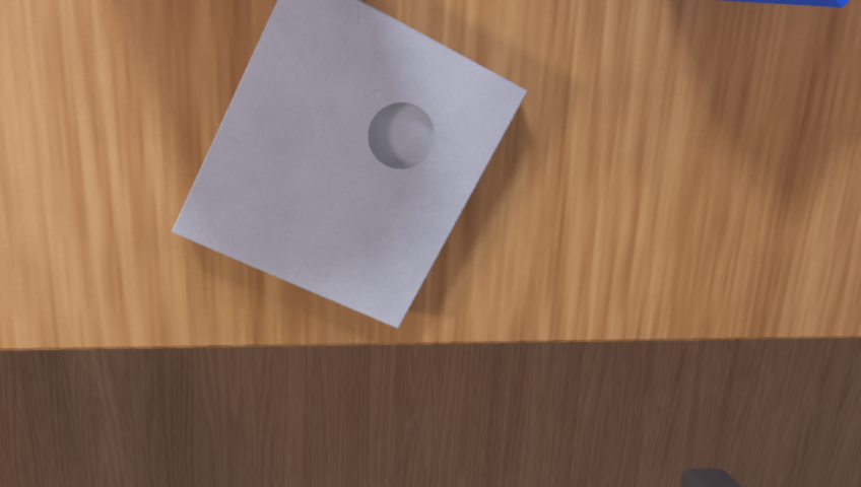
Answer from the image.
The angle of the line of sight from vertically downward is 20°.
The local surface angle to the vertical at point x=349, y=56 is 90°.
